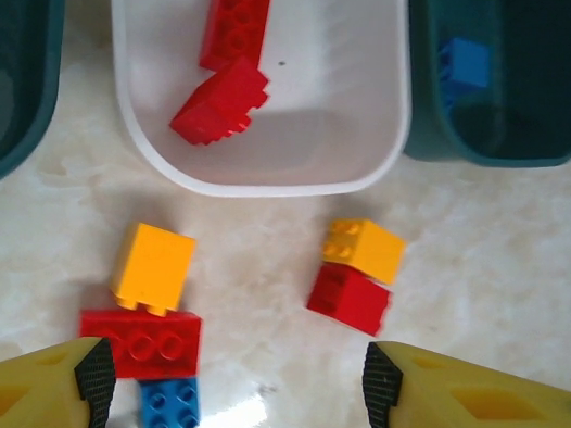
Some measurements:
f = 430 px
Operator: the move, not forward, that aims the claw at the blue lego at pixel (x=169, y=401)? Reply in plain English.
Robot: Needs 3.7 cm to the left and 12.5 cm down to point at the blue lego at pixel (x=169, y=401).
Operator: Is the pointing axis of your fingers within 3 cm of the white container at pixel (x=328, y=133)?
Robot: Nope.
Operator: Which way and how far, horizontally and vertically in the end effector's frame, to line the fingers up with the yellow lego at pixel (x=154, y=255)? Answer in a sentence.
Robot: The sideways and vertical offset from the gripper's axis to the yellow lego at pixel (x=154, y=255) is 4.3 cm to the left and 4.7 cm down.
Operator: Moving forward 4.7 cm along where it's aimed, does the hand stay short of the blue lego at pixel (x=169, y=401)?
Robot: Yep.
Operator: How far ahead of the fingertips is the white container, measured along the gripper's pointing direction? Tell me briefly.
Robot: Something like 21.2 cm.
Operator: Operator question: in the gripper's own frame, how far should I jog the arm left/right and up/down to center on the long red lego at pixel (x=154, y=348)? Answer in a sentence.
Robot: Aligning the claw with the long red lego at pixel (x=154, y=348) in the gripper frame takes 4.5 cm to the left and 9.7 cm down.
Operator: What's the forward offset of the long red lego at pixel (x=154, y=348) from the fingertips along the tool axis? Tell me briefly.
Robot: Looks like 10.1 cm.
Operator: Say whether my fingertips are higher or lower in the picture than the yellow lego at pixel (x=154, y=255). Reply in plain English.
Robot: The fingertips are lower in the picture.
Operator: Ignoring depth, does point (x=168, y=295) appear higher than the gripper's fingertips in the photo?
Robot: Yep.
